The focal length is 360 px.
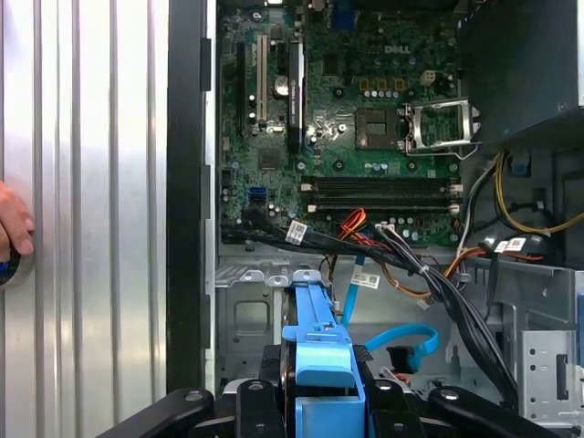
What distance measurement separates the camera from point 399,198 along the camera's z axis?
358mm

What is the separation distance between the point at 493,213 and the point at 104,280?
0.41 m

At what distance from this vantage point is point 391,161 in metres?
0.37

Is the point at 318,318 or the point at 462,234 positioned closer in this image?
the point at 318,318

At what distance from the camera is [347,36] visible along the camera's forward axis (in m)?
0.37

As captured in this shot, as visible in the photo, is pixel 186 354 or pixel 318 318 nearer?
pixel 318 318

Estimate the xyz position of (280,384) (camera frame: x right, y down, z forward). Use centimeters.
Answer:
(-0.3, 5.2, 11.6)

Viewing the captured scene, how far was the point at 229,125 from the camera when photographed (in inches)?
14.42

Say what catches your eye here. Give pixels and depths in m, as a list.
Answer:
- blue carrier [319,350]: 0.117 m

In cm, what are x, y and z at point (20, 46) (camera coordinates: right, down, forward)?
(-28.6, -18.8, 38.1)

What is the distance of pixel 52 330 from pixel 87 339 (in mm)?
38

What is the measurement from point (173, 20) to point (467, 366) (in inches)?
14.06

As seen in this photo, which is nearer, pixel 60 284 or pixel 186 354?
pixel 186 354

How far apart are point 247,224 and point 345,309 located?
117 mm

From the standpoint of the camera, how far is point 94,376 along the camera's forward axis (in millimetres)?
376

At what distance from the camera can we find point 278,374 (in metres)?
0.12

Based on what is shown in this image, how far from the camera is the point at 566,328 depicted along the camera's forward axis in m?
0.23

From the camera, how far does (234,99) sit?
366mm
